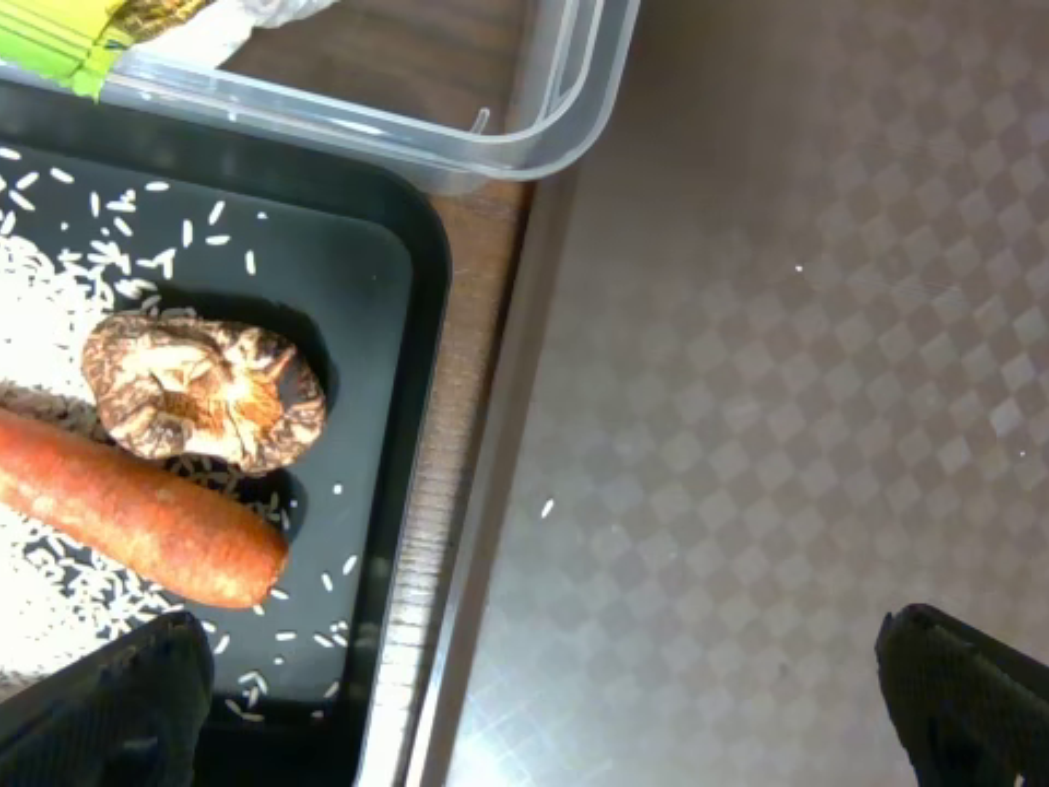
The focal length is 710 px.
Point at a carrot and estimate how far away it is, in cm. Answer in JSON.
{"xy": [160, 523], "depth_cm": 19.0}
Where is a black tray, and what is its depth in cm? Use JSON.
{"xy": [346, 287], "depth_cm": 21.9}
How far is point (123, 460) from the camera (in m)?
0.20
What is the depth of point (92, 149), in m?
0.20
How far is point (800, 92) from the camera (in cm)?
23.6
